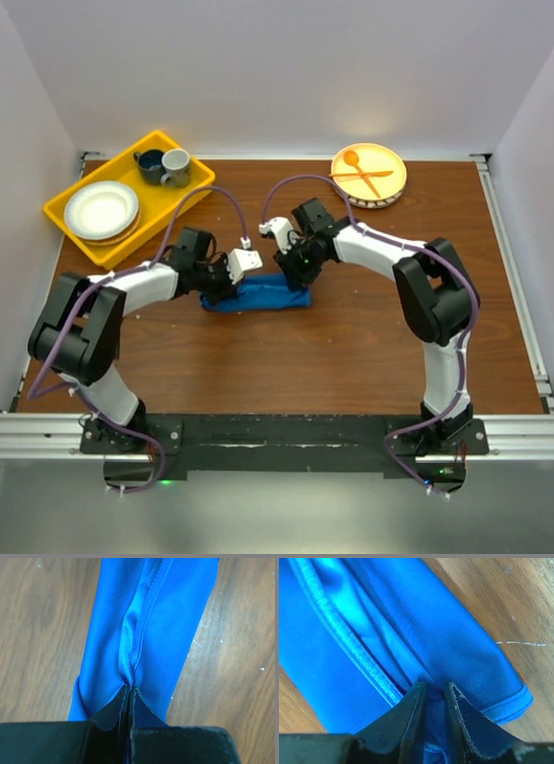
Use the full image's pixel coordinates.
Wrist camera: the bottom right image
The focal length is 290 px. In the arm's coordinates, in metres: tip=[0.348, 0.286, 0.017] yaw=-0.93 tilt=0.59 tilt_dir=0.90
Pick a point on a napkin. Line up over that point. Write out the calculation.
Napkin: at (438, 620)
Spot straight below the gripper: (434, 687)
Error right in the picture: about 0.003 m
Error up in the picture: about 0.035 m
Picture right, in the arm's axes = (cos(yaw), sin(yaw)) = (cos(-0.93), sin(-0.93)) = (0.598, -0.802)
Picture up, in the arm's axes = (-sin(yaw), cos(yaw)) = (0.802, 0.598)
Move = error right * picture right + error up * picture up = 0.003 * (0.598, -0.802) + 0.035 * (0.802, 0.598) = (0.030, 0.019) m
Goal = tip + move = (0.348, 0.286) + (0.030, 0.019) = (0.378, 0.305) m
Distance to move = sqrt(0.030^2 + 0.019^2) = 0.036 m
Lined up before moving (within 0.02 m)? 0.036 >= 0.02, so no
